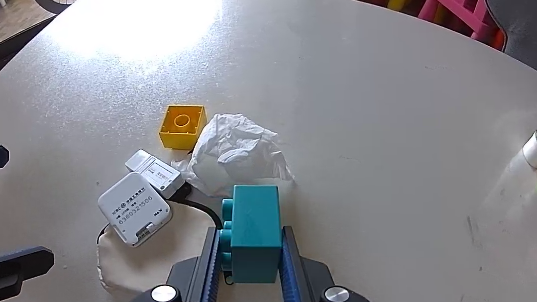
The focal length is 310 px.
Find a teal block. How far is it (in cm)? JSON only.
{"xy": [251, 215], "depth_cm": 11.8}
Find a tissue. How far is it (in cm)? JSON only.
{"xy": [235, 152], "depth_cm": 20.8}
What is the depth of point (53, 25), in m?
0.412
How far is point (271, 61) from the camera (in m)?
0.313
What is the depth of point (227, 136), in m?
0.216
